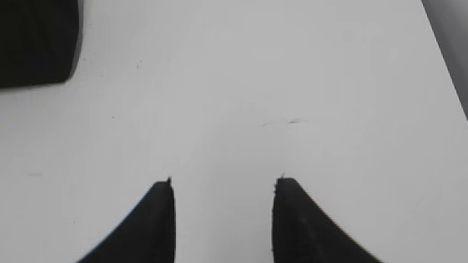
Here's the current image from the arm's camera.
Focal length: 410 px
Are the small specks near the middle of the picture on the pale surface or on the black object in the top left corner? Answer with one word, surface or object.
surface

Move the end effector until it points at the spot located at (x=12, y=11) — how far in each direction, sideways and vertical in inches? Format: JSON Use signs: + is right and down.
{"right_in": -6.6, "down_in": -0.8}

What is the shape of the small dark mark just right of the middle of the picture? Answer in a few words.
a short, thin streak

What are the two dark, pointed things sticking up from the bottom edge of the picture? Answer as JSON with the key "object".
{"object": "gripper fingers"}

